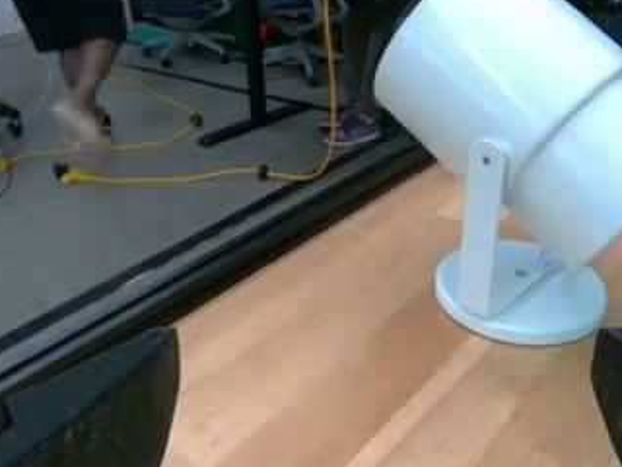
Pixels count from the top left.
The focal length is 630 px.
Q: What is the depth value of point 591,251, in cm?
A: The camera is 31 centimeters from point 591,251.
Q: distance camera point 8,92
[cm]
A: It's roughly 311 centimeters from the lens.
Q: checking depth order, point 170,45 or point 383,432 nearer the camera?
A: Point 383,432, by the look of it.
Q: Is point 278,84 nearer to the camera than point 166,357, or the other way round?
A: Point 166,357 is the nearer one.
